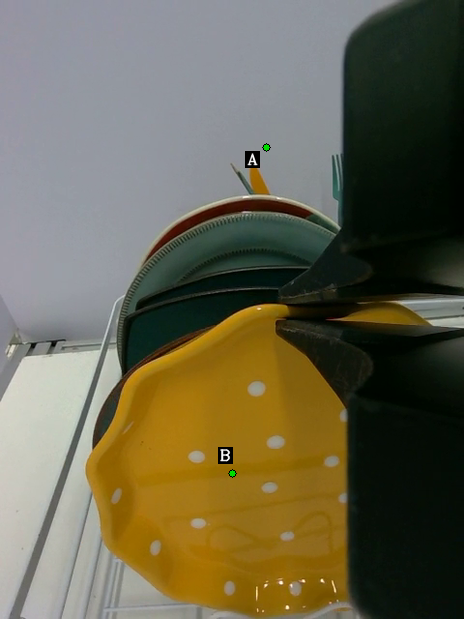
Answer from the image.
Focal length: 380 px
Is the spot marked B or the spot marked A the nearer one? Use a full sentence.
Of the spot marked B and the spot marked A, nearest the camera position is the spot marked B.

